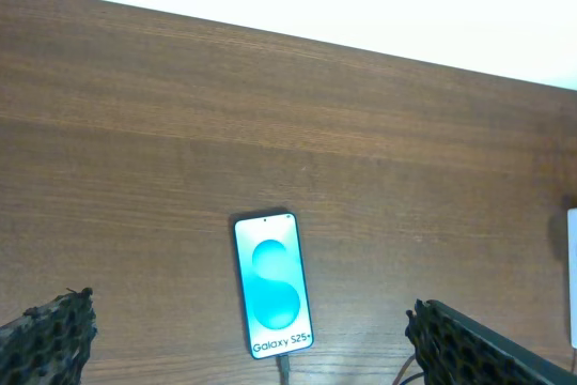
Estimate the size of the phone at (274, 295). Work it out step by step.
Real span ~ 15.6 cm
Endpoints: (263, 216), (283, 353)
Span in pixels = sqrt((283 - 263)**2 + (353 - 216)**2) = 138 px
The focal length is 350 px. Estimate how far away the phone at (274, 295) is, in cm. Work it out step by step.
Distance = focal length * real span / span in pixels = 350 * 15.6 / 138 = 39.6 cm
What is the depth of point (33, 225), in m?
0.352
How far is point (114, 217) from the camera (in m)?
0.372
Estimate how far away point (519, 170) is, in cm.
51.4
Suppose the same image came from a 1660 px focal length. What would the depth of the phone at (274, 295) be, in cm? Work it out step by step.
Distance = focal length * real span / span in pixels = 1660 * 15.6 / 138 = 187.7 cm
